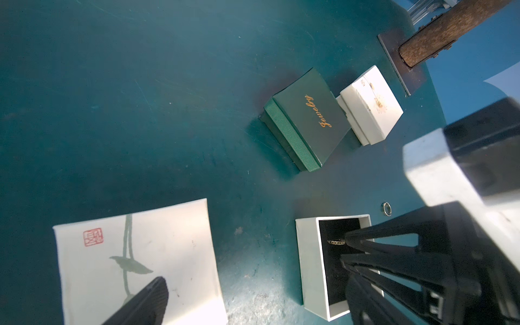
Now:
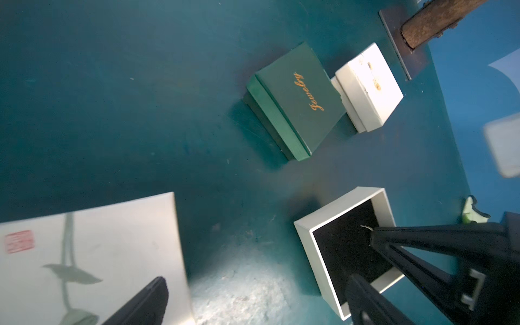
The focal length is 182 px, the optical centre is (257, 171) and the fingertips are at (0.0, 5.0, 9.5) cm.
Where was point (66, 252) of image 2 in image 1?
[126, 246]
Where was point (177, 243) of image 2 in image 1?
[210, 242]
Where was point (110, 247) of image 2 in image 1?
[159, 243]
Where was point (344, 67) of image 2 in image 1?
[348, 88]
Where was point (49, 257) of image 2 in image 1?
[114, 250]
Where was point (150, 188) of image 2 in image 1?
[185, 195]
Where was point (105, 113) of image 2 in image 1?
[149, 132]
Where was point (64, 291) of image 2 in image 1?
[125, 279]
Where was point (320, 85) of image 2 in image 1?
[328, 105]
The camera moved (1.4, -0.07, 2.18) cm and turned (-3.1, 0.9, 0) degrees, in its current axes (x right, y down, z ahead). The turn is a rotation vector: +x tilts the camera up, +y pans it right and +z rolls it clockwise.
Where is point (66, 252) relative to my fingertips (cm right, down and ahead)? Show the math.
Match in image 1: (126, 246)
Lens distortion: small
Corrected for the turn = (126, 246) rotated by (3.1, -0.9, 0) degrees = (124, 235)
Disparity in x = 124 − 66 = 58 px
Pixels from centre = 124 − 257 = -133 px
Depth = (focal length × move right − pixels from centre × move ahead) ÷ disparity = (182 × 1.4 − (-133) × 2.18) ÷ 58 = (254.8 − (-289.94)) ÷ 58 = 544.74 ÷ 58 = 9.4 cm
Right of the camera ≈ -10.0 cm
Down from the camera ≈ 3.9 cm
Offset = (right, down, depth) − fingertips = (-10.0, 3.9, 9.4) − (0.0, 5.0, 9.5) = (-10.0, -1.1, -0.1) cm
Would closing now pinch that exact spot? no
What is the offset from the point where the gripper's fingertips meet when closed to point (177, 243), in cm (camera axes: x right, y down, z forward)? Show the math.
Match in image 1: (210, 242)
Lens distortion: small
Corrected for the turn = (210, 242) rotated by (3.1, -0.9, 0) degrees = (208, 231)
Disparity in x = 208 − 177 = 31 px
Pixels from centre = 208 − 257 = -49 px
Depth = (focal length × move right − pixels from centre × move ahead) ÷ disparity = (182 × 1.4 − (-49) × 2.18) ÷ 31 = (254.8 − (-106.82)) ÷ 31 = 361.62 ÷ 31 = 11.7 cm
Right of the camera ≈ -5.2 cm
Down from the camera ≈ 4.3 cm
Offset = (right, down, depth) − fingertips = (-5.2, 4.3, 11.7) − (0.0, 5.0, 9.5) = (-5.2, -0.7, 2.2) cm
Would closing now pinch that exact spot? no
